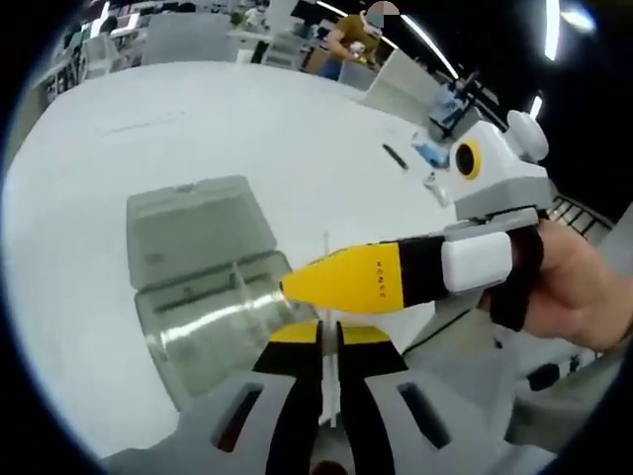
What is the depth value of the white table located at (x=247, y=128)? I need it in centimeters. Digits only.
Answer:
39.5
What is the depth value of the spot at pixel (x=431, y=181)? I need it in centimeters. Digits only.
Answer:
61.6
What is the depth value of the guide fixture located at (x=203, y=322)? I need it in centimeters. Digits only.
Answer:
17.6
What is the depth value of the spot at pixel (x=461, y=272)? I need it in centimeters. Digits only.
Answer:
6.9
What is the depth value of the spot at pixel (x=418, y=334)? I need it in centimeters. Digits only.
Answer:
28.2
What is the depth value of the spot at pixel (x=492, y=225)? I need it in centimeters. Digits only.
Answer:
7.4
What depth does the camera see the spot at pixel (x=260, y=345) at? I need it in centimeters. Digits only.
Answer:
19.0
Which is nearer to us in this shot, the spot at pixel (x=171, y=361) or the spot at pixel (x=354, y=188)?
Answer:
spot at pixel (x=171, y=361)
